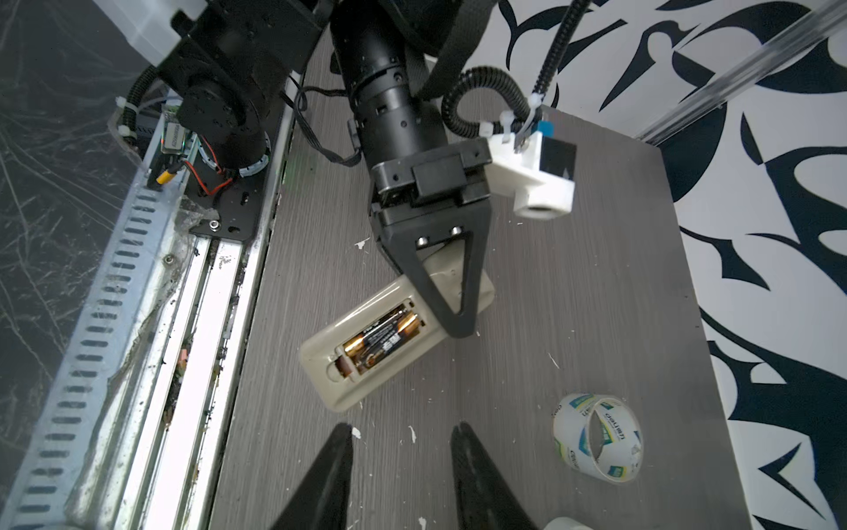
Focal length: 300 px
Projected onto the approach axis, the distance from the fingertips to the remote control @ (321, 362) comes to 7.6cm.
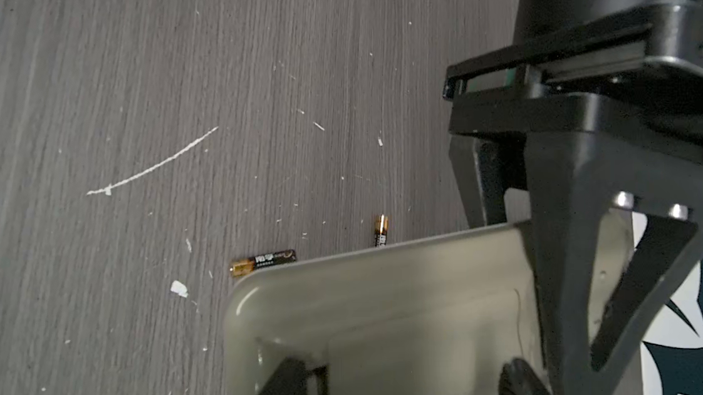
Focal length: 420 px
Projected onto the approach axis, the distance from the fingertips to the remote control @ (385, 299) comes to 1.6cm.
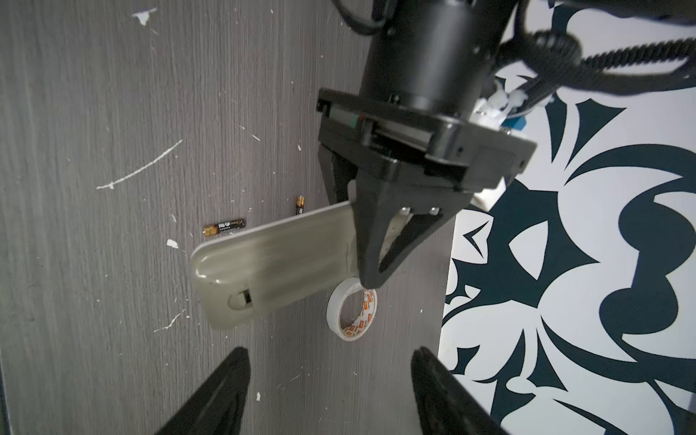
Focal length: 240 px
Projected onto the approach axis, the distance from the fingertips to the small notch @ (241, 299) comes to 2.9cm.
